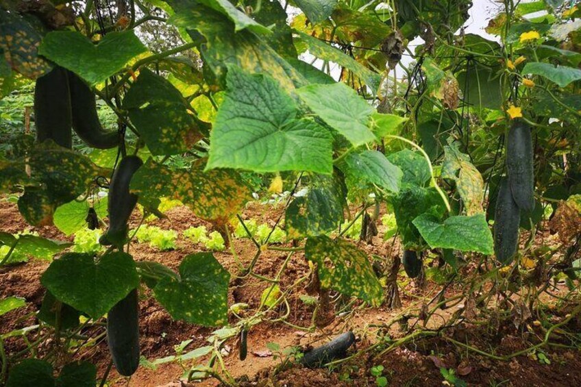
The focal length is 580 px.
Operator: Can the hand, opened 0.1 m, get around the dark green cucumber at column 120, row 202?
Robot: Yep
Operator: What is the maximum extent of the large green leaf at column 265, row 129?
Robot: 0.168 m
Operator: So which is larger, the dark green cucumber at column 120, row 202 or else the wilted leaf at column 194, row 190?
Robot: The wilted leaf
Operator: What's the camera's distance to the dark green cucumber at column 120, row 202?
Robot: 1.140 m
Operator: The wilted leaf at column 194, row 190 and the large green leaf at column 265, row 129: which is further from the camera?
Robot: The wilted leaf
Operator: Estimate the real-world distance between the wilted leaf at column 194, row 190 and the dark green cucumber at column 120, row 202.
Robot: 0.166 m
